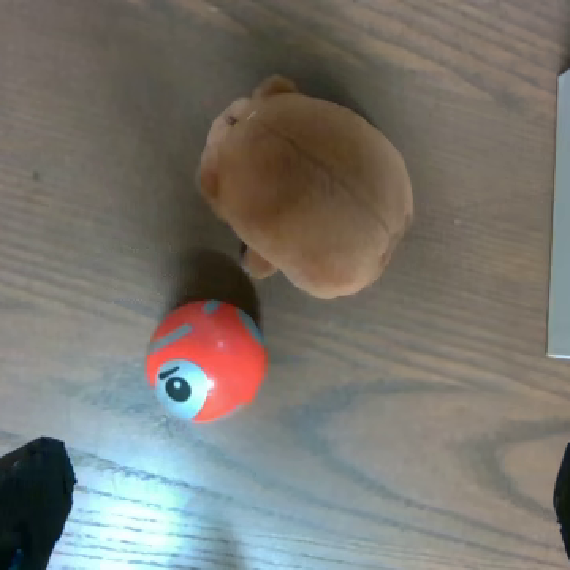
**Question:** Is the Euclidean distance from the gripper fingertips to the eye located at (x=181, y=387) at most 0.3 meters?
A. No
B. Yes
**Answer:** B. Yes

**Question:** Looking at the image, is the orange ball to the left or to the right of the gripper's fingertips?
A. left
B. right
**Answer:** A. left

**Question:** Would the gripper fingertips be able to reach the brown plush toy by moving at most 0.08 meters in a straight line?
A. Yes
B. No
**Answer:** B. No

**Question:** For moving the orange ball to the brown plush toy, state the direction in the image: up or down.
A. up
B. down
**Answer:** A. up

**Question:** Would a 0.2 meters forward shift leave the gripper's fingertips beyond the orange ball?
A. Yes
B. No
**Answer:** A. Yes

